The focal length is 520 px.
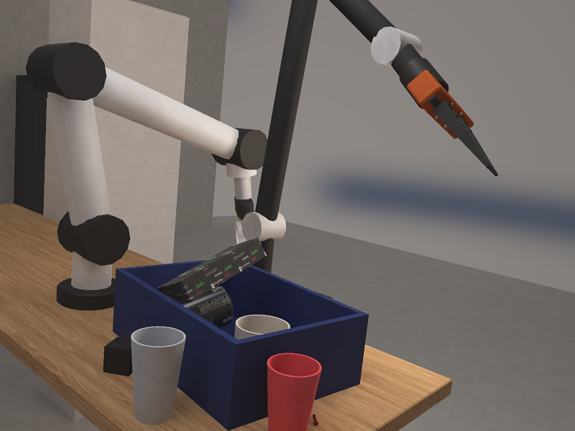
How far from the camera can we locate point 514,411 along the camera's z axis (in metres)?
2.369

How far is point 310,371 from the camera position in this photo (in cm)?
70.0

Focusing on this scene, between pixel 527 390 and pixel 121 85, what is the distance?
2.456 metres

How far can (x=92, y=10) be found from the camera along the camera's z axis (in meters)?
1.725

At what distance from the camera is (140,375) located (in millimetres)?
668

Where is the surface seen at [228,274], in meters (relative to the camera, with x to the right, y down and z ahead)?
(-0.097, 0.098, 0.868)

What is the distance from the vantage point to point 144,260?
4.851ft

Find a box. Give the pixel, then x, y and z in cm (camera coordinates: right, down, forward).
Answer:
[213,271], at (-12.0, 9.2, 85.2)

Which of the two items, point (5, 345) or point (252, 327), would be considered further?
point (5, 345)

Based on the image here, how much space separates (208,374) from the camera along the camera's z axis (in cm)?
72.0

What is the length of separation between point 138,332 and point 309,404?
24.5cm

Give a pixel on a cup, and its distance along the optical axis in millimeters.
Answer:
(291, 391), 647 millimeters

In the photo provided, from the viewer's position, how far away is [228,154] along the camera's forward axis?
1302 mm

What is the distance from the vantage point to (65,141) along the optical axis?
99.7 cm

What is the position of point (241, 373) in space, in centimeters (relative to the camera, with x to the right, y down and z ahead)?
(-6.0, 20.6, 68.3)

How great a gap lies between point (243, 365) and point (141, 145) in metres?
1.433

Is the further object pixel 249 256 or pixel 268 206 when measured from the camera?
pixel 268 206

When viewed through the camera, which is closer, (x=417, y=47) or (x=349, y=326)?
(x=349, y=326)

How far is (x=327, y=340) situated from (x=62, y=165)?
24.46 inches

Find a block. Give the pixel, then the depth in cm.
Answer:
[118,357], 80.1 cm
